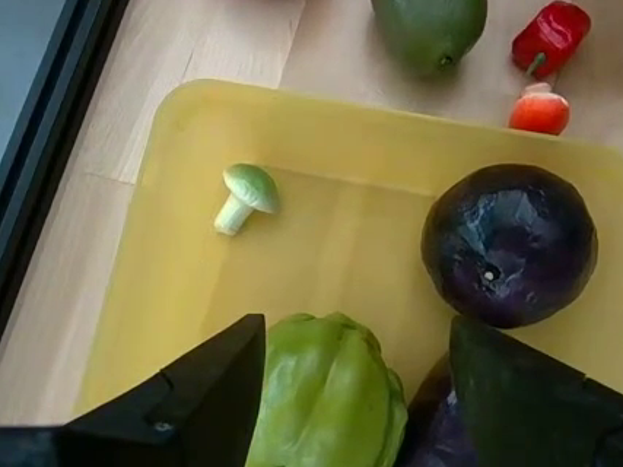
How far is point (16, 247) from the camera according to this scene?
0.24 meters

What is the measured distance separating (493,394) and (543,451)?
0.01 metres

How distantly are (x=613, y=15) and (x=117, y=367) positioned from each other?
0.31 meters

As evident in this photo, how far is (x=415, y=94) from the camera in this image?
25.3cm

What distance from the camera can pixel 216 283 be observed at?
9.42 inches

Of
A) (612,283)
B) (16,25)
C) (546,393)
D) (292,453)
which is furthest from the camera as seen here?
(16,25)

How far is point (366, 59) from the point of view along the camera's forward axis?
259 millimetres

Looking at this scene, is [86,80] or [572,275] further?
[86,80]

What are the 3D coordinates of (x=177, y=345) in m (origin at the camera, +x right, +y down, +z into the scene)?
(-0.067, 0.056, 0.234)

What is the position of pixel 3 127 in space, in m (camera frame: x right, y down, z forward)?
(-0.752, -0.258, 1.167)

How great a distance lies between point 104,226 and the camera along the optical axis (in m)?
0.25

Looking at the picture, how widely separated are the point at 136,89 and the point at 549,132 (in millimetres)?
218

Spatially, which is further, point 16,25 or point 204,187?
point 16,25

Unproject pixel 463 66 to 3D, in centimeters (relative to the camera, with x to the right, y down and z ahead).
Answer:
(8.1, -8.9, 25.4)

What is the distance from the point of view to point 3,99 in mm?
1174

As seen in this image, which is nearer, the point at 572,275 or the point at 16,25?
the point at 572,275

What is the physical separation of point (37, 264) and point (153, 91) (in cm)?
11.2

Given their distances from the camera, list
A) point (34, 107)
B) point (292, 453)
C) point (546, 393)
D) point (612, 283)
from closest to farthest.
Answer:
1. point (546, 393)
2. point (292, 453)
3. point (612, 283)
4. point (34, 107)

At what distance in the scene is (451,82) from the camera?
0.828ft

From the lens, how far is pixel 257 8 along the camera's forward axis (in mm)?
271

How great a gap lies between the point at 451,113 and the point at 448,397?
14.5cm

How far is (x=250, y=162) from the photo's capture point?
0.814ft
